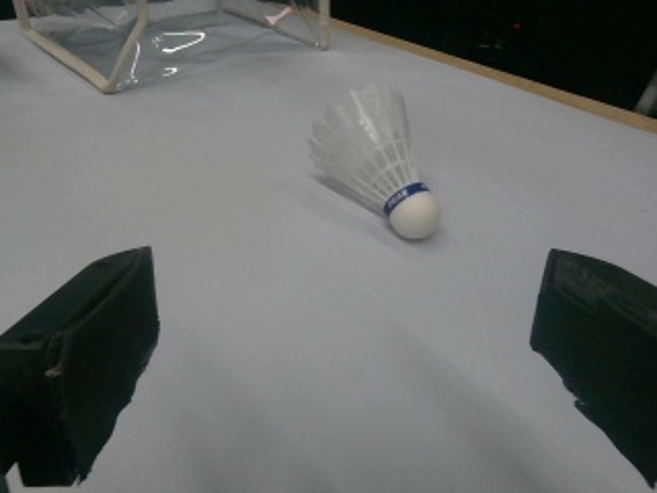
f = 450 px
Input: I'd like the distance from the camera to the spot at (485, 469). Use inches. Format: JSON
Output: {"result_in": 5.8}
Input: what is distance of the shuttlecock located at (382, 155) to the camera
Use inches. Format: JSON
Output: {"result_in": 9.1}
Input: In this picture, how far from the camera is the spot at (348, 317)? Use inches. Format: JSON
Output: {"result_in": 7.5}
